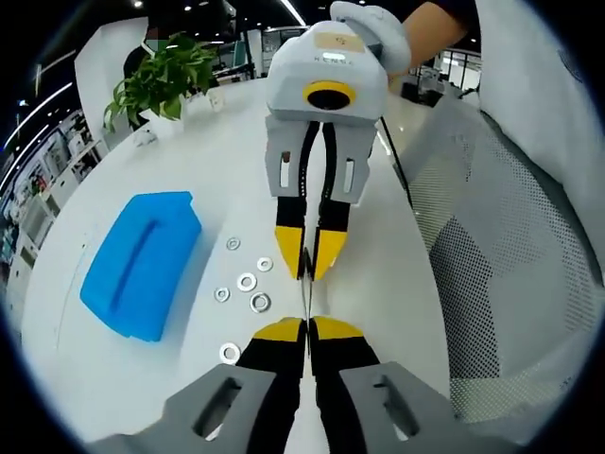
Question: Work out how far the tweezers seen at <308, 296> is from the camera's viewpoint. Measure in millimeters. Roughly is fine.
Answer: 175mm

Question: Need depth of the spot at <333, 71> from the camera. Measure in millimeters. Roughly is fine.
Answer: 71mm

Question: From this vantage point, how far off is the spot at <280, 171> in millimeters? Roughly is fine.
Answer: 141mm

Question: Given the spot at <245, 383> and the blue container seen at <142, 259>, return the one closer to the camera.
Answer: The spot at <245, 383>

